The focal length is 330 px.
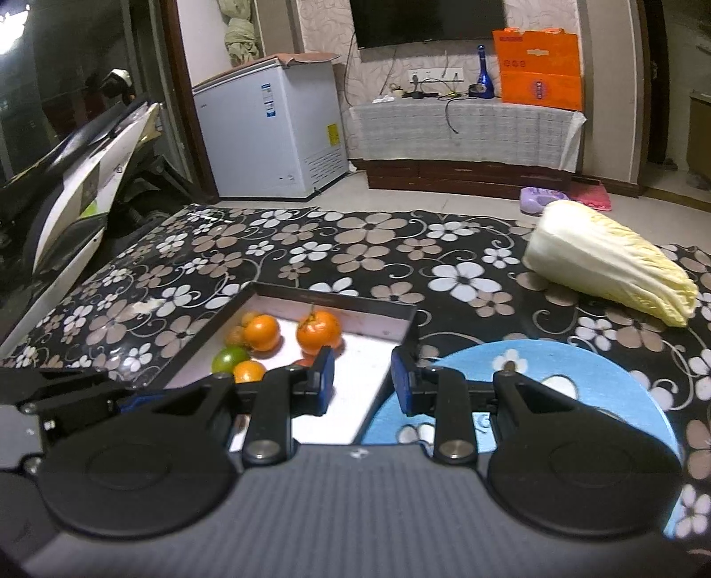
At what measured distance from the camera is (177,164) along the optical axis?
6.777 ft

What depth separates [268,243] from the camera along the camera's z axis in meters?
0.49

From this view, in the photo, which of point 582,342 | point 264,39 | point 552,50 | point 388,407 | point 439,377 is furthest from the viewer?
point 264,39

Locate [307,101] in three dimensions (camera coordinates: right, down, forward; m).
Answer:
(-0.313, -1.010, 1.736)

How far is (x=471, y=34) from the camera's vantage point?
56.95 inches

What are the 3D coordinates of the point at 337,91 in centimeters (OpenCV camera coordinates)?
(-16.4, -124.4, 201.3)

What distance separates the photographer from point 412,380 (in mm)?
105

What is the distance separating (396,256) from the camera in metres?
0.41

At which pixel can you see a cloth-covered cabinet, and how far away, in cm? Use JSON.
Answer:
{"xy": [467, 133], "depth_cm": 148.6}

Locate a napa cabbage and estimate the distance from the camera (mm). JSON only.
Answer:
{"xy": [609, 262], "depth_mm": 243}

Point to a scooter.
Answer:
[80, 177]

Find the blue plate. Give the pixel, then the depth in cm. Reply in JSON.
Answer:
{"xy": [577, 369], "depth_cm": 19.2}

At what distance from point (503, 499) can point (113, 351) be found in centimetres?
43.7

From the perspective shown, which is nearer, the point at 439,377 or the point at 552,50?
the point at 439,377

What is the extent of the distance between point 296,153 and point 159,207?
82.3 cm

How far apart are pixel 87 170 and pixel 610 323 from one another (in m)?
1.33

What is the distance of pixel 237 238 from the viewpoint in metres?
0.53

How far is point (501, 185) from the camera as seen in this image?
5.084 feet

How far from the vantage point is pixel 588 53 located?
46.88 inches

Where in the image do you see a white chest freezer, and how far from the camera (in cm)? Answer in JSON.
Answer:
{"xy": [271, 133], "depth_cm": 174.0}

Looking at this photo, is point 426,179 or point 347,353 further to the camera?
point 426,179

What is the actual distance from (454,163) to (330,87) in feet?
3.21
